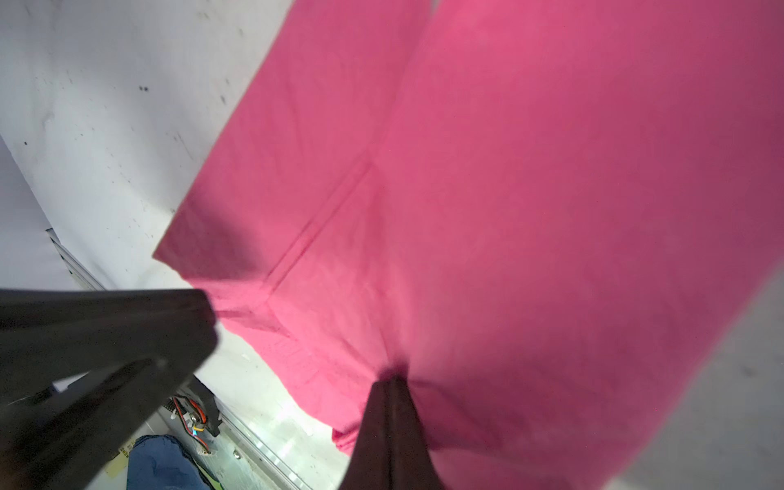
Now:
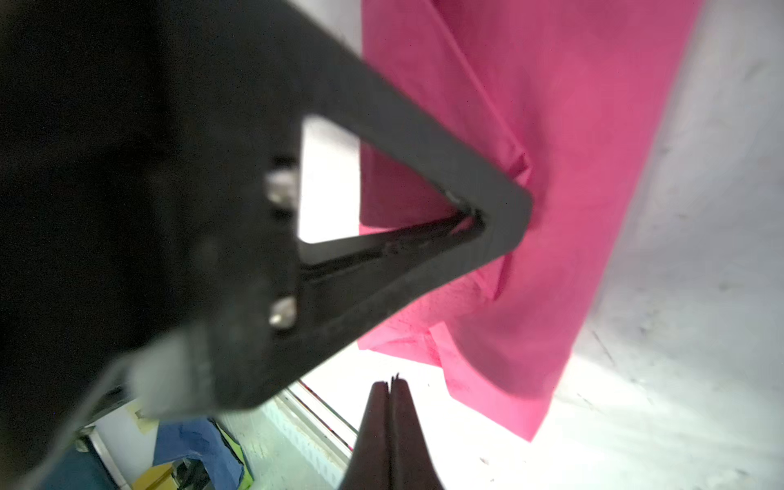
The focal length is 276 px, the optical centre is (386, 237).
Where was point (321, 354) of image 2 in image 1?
moved
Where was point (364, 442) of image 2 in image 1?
on the gripper
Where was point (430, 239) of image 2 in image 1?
moved
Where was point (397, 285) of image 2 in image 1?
moved
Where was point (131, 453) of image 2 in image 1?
out of view
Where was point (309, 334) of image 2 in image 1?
moved
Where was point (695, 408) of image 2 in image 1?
out of view
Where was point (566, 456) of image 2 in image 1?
out of view
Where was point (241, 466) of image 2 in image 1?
out of view
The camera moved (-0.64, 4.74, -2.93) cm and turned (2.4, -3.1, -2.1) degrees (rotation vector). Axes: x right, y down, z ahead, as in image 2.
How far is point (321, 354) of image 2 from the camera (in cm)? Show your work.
Match in image 1: it moved, so can't triangulate
Depth by eye: about 5.7 cm
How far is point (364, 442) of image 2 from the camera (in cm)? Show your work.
Match in image 1: it moves with the camera, so can't triangulate
Depth by eye: about 6.7 cm
